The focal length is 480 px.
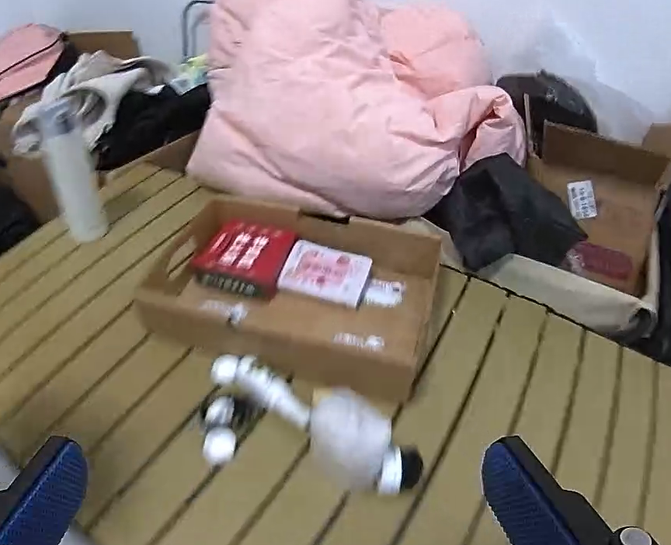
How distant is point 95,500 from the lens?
1.210 ft

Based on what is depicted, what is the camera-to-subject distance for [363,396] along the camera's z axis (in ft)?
1.58

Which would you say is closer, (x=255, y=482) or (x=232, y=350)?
(x=255, y=482)

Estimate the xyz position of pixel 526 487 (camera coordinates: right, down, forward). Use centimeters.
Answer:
(4.2, 4.5, 8.9)

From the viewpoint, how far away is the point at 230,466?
41.3cm

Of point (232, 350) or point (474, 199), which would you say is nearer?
point (232, 350)

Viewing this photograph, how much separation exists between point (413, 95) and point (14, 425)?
70.3 centimetres

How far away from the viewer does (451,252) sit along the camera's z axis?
663 mm

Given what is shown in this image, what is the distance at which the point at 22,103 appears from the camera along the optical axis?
1165 mm

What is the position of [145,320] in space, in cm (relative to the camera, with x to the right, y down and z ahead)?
(-21.5, 5.3, 51.1)

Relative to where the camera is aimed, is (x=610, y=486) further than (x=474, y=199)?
No

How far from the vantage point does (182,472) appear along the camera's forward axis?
15.86 inches

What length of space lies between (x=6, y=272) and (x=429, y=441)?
63.9 centimetres

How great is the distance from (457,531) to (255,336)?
27.2 cm

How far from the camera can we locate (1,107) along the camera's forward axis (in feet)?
3.76

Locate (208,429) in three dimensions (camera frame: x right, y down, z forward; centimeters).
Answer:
(-12.1, 15.2, 43.3)

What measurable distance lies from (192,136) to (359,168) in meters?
0.48

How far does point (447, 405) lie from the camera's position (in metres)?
0.48

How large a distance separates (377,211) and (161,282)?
0.31m

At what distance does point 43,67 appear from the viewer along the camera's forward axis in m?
1.20

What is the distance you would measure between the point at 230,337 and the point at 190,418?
3.67 inches

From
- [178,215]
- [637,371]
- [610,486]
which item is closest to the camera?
[610,486]

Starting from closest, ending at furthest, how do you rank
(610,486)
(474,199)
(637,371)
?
(610,486) < (637,371) < (474,199)
